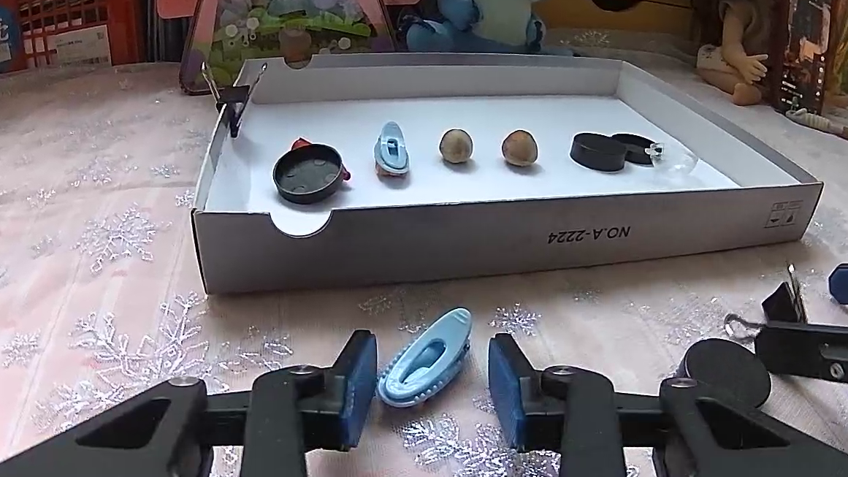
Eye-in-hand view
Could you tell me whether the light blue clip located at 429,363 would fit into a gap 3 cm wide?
Yes

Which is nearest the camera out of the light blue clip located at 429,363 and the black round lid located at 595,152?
The light blue clip

